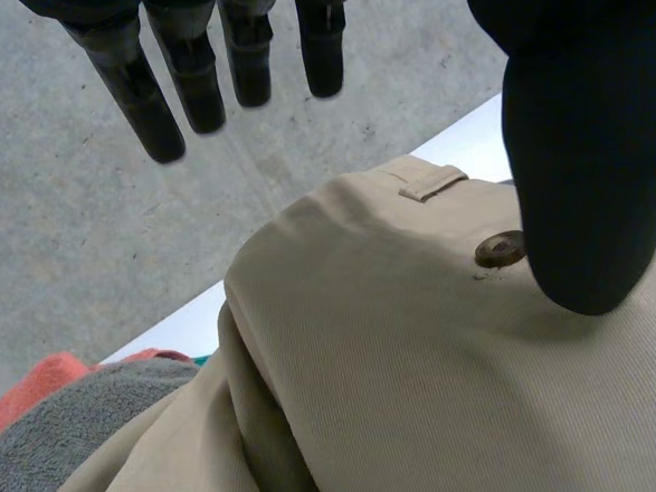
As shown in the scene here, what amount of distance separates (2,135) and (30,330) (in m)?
0.245

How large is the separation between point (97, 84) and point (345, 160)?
14.75 inches

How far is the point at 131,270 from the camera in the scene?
61.2cm

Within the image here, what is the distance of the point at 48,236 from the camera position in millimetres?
553

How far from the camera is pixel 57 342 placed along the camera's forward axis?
585 mm

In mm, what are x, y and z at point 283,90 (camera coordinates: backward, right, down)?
(-671, -68, -238)

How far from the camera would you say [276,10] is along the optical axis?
649mm

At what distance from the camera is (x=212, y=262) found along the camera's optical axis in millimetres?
665

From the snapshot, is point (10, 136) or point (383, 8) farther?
point (383, 8)

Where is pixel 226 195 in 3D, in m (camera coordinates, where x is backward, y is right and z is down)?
(-0.657, -0.151, -0.076)

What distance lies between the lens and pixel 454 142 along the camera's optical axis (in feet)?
2.402

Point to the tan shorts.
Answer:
(421,379)

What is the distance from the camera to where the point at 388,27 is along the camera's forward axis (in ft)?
2.409

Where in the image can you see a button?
(500, 249)

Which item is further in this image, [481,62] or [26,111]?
[481,62]

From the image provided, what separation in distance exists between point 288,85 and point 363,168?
0.183m

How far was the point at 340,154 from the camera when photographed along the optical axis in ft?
2.399

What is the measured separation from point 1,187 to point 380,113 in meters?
0.553
